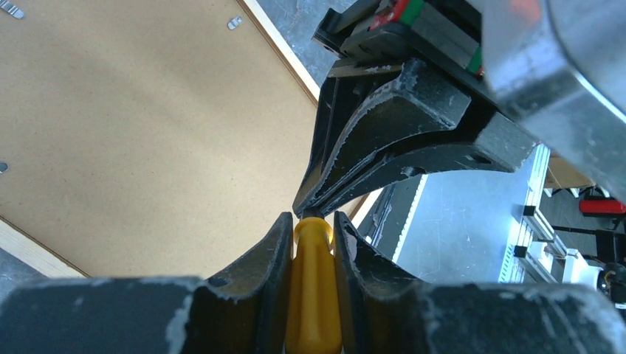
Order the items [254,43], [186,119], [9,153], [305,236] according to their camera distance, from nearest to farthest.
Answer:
[305,236] → [9,153] → [186,119] → [254,43]

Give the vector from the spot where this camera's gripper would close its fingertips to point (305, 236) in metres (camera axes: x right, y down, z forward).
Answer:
(-0.002, 0.002, -0.038)

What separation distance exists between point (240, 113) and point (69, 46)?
0.530ft

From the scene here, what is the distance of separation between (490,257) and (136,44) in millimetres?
745

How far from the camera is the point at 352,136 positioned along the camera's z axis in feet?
0.412

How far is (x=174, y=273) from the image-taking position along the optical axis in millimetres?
318

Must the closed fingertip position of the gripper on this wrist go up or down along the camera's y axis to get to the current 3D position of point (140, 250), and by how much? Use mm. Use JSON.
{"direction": "down", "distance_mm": 50}

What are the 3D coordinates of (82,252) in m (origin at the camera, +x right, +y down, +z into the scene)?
(-0.205, 0.065, 0.275)

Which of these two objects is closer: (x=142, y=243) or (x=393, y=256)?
(x=142, y=243)

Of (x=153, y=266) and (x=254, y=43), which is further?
(x=254, y=43)

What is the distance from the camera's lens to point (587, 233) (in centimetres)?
271.2

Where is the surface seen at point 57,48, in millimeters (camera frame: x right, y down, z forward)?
(-223, -111, 270)

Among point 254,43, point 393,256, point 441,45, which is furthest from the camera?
point 393,256

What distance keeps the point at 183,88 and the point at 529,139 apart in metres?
0.320

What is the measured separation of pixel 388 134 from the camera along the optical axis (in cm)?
11.5

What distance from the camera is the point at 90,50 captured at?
283 millimetres

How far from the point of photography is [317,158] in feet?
0.599

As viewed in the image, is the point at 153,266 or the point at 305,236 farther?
the point at 153,266

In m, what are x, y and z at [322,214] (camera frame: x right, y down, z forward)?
(0.002, 0.019, 0.171)

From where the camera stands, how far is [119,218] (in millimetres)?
292

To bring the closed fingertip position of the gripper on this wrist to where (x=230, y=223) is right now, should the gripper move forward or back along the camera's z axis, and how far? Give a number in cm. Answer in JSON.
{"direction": "forward", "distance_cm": 20.4}

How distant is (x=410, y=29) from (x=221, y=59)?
0.317 meters

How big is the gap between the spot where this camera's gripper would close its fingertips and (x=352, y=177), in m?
0.026

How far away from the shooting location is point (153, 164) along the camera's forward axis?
0.310m

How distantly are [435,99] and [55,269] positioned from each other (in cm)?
31.5

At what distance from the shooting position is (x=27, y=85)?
258 millimetres

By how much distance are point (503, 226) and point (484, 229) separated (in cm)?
9.0
